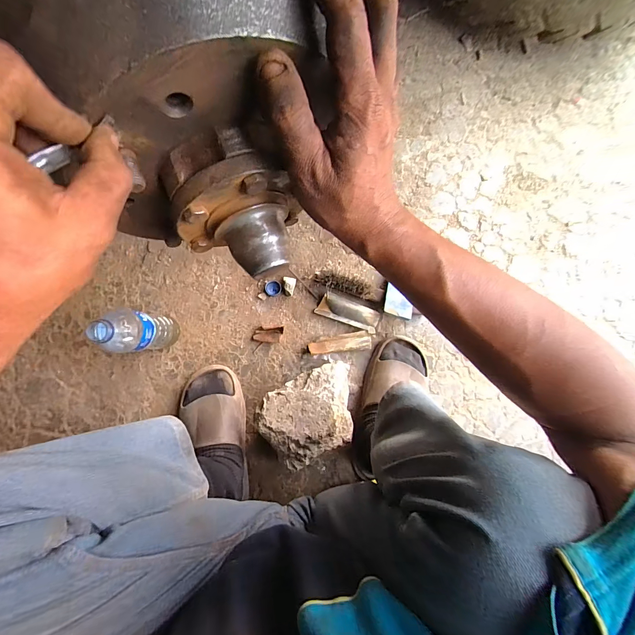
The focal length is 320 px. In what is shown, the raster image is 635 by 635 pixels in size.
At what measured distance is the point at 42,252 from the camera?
13.2cm

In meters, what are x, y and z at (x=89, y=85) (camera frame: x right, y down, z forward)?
(-0.112, -0.114, 0.158)

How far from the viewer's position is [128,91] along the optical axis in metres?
0.165

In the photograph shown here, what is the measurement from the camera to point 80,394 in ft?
2.049

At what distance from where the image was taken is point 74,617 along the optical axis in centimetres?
25.1

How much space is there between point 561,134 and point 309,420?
2.633ft

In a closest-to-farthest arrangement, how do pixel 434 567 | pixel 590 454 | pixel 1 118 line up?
pixel 1 118 < pixel 434 567 < pixel 590 454

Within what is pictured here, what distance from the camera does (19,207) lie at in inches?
4.77

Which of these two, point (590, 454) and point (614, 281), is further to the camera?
point (614, 281)

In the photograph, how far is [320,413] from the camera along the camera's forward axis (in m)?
0.555

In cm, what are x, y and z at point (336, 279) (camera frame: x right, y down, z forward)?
(3.8, -7.6, 63.4)

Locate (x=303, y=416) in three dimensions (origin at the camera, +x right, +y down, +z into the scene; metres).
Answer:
(-0.024, 0.171, 0.556)

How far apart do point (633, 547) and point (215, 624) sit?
29.0 centimetres

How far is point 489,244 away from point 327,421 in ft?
1.641

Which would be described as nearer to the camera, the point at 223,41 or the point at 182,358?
the point at 223,41

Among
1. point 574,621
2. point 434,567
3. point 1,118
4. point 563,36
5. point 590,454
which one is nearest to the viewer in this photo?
point 1,118

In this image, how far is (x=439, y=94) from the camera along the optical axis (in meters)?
0.695

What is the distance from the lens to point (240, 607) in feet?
0.876

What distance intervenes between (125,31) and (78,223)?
9.1 centimetres

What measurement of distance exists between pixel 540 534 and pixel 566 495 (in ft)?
0.119

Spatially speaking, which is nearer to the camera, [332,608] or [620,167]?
[332,608]

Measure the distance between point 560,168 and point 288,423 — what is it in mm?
776

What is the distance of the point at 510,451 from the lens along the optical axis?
0.242 m
